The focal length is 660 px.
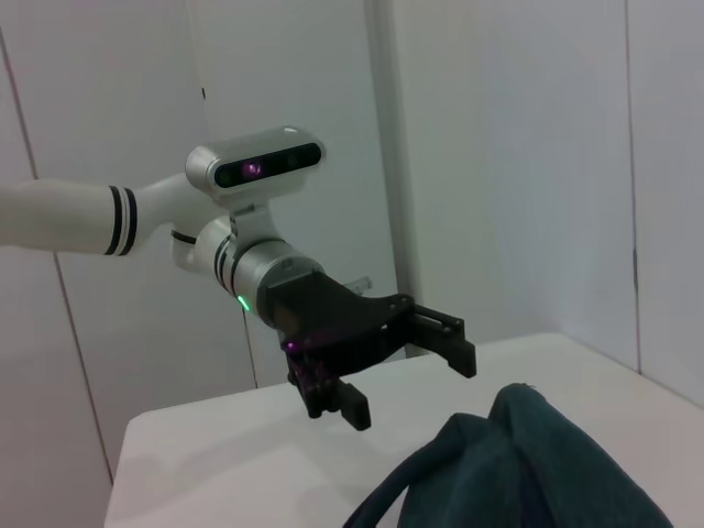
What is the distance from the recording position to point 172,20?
4.289 ft

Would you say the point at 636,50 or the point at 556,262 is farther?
the point at 556,262

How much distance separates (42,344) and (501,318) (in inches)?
36.88

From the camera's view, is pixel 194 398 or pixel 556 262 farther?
pixel 194 398

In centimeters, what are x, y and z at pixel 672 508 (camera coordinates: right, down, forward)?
(24.6, 19.1, 52.8)

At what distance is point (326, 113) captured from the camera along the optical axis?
1.377 metres

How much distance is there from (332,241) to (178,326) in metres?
0.378

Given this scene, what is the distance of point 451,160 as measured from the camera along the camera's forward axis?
117.8cm

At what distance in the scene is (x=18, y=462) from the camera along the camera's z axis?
1447 mm

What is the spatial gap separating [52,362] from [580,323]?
1.075 m

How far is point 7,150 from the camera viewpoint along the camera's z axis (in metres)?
1.302

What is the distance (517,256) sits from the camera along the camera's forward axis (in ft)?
3.298

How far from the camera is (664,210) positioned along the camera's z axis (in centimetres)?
68.2

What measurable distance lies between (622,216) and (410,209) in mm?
710

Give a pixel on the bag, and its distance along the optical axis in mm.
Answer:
(528, 474), 279 mm

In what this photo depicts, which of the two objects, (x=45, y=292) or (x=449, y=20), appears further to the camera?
(x=45, y=292)

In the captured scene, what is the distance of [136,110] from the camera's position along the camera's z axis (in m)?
1.340

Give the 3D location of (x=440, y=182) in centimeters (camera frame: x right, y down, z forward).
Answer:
(15.2, -15.9, 125.2)
